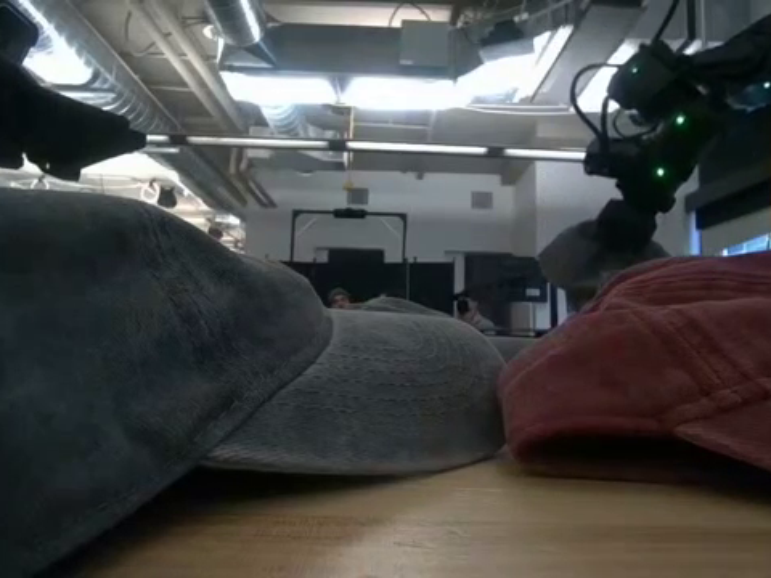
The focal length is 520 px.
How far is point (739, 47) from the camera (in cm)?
49.3
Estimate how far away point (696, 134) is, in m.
0.536
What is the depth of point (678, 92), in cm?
54.9
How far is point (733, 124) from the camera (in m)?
0.511
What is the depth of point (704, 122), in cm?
52.6
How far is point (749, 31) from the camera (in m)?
0.500
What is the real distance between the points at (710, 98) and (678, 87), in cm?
3.7
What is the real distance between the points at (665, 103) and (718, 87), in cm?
6.2
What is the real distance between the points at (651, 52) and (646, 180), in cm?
13.9
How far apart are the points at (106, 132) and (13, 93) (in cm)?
5.6
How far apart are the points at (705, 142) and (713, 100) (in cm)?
4.1
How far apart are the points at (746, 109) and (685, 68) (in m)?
0.073
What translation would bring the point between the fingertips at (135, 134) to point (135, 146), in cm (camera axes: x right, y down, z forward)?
-0.8, 0.5, 1.5
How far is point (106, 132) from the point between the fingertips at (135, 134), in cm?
2.6
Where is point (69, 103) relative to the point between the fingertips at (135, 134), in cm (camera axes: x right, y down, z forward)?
-2.7, -1.0, -3.4
